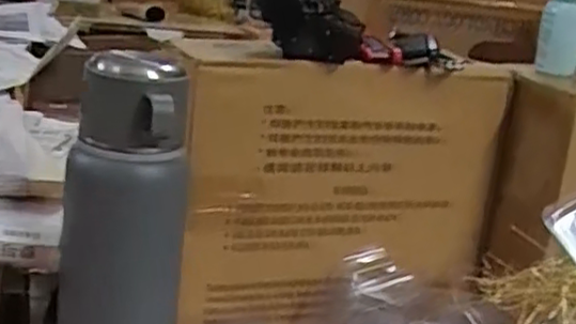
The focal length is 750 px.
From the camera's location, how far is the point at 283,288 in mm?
637

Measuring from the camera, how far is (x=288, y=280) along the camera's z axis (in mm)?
636

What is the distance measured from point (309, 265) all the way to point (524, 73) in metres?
0.252

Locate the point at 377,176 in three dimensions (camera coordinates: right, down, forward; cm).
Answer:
(7.5, 1.2, 63.5)

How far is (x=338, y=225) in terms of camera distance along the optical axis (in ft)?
2.091

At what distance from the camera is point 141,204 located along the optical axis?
51.2 centimetres

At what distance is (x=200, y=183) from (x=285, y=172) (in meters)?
0.071

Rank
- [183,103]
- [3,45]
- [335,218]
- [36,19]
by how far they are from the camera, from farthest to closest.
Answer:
[36,19] → [3,45] → [335,218] → [183,103]

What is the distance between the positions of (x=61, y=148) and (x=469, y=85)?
37.9cm

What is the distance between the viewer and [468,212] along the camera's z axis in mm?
681

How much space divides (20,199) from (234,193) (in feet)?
0.544

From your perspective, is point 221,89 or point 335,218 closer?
point 221,89

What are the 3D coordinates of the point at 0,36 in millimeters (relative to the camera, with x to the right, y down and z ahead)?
(-539, -234, 1375)

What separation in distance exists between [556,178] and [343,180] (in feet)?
0.570

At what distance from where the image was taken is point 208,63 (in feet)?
1.846

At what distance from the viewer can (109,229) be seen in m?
0.531

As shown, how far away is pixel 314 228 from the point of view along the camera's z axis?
63.0 cm

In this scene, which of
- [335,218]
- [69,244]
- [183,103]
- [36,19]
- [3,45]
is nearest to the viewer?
[183,103]

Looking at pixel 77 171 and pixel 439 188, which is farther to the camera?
pixel 439 188

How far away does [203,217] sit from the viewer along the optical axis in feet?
1.933

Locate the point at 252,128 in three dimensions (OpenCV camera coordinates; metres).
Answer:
(-0.028, -0.026, 0.581)

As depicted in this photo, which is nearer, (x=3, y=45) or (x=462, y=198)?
(x=462, y=198)

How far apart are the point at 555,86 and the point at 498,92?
0.151 ft
